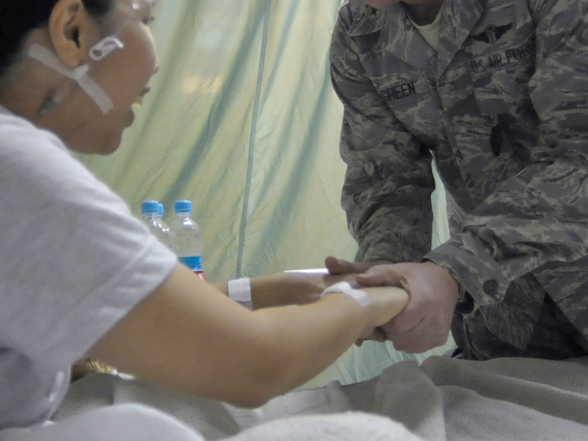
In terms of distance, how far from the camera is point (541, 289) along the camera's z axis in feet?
5.46

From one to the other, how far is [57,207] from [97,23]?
0.42m

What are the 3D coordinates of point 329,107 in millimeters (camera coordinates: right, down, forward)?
(120, -386, 2621)

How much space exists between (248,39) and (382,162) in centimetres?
94

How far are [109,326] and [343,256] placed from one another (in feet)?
6.29

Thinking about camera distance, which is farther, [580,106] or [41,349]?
[580,106]

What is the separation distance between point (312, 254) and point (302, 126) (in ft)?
1.43

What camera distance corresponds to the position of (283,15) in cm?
258

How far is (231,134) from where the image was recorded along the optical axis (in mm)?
2538

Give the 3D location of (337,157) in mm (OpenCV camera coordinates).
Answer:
(145, -216, 2604)

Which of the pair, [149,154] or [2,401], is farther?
[149,154]

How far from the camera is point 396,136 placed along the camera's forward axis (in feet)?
5.93

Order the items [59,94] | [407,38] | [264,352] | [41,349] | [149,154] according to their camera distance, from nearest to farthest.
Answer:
[41,349] → [264,352] → [59,94] → [407,38] → [149,154]

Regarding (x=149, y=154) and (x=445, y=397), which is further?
(x=149, y=154)

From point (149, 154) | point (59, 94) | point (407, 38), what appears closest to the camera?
point (59, 94)

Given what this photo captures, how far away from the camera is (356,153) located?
186cm

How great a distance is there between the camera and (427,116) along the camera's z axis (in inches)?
67.9

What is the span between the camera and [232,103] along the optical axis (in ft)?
8.34

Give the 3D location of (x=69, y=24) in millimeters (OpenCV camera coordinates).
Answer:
(-298, -260, 995)

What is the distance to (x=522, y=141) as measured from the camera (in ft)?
5.36

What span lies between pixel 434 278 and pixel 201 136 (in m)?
1.29

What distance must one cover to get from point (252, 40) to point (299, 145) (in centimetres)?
39

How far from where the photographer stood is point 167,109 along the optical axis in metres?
2.48
